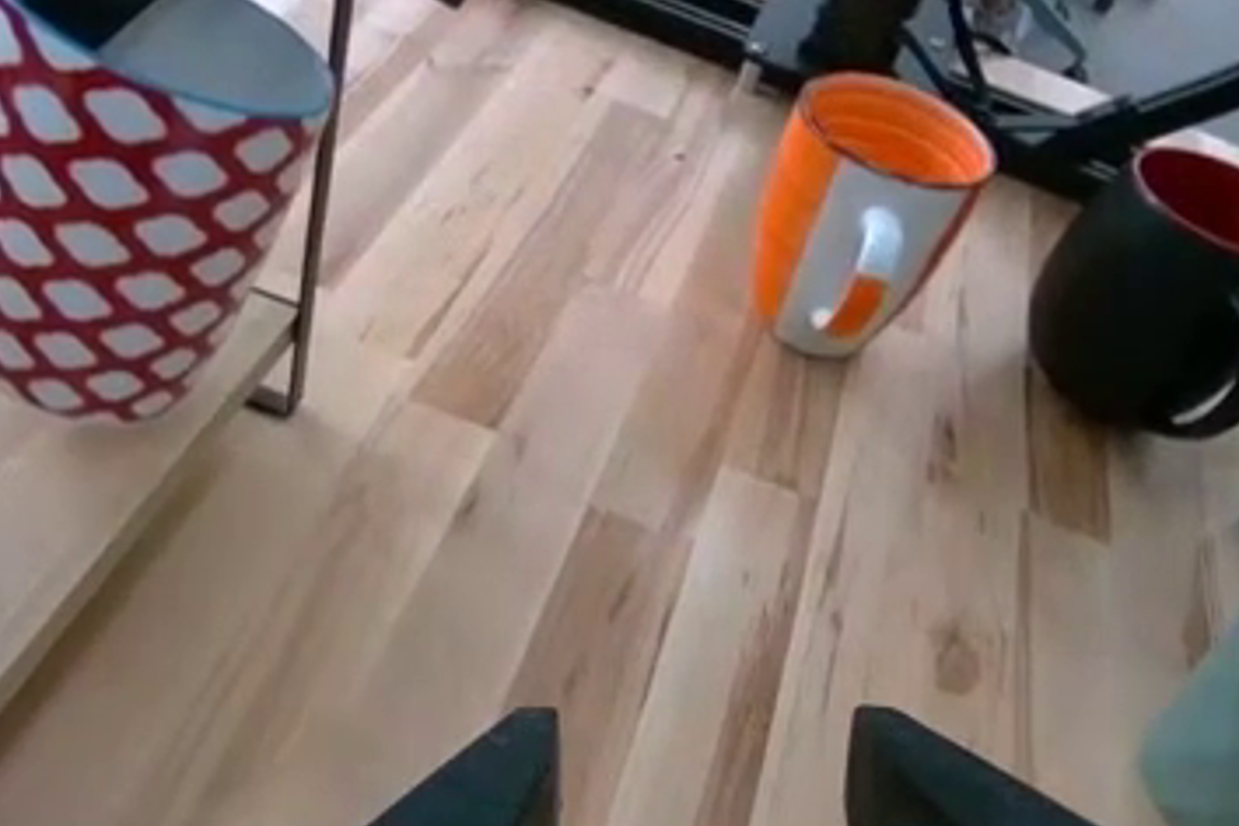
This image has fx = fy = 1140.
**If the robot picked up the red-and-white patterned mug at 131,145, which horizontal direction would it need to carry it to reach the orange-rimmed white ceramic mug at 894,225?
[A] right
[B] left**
A

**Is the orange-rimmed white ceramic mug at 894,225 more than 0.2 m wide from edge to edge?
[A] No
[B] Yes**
A

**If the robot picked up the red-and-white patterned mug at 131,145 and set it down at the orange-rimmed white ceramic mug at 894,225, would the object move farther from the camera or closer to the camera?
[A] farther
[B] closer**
A

